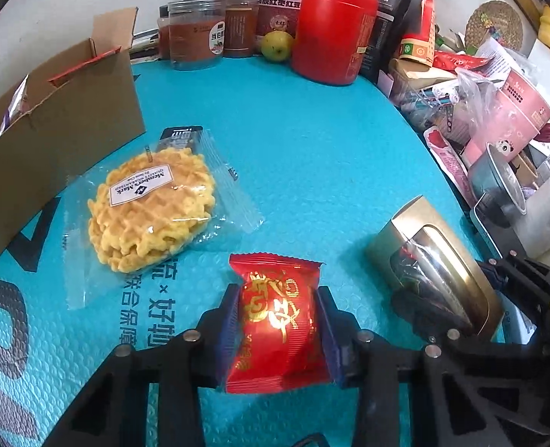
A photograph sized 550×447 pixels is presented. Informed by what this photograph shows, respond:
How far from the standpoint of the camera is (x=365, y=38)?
0.723 feet

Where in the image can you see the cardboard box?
[59, 124]

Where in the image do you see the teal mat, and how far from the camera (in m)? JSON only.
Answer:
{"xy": [314, 155], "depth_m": 0.193}

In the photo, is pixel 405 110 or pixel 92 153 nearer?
pixel 92 153

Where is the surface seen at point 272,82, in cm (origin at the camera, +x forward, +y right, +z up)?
(26.2, -0.4, 18.0)

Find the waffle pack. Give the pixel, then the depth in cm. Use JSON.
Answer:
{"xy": [154, 208], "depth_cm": 11.7}

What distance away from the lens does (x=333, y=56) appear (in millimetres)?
241

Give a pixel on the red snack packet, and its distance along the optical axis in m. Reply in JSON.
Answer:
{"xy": [276, 322], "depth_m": 0.092}

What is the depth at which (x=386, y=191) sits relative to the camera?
180mm

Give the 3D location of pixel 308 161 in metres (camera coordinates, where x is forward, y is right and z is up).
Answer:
(0.187, 0.027, 0.051)

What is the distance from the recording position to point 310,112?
0.754 feet

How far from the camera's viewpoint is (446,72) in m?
0.23

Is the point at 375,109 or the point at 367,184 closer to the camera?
the point at 367,184

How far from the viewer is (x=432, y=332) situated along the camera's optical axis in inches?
3.48

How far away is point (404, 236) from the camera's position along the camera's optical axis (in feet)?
0.36

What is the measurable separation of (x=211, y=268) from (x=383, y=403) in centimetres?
11.2

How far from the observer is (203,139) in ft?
0.61

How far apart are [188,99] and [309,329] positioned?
250mm

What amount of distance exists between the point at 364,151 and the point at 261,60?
0.801 ft

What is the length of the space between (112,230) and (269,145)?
0.455 ft

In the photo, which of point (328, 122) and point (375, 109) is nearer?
point (328, 122)
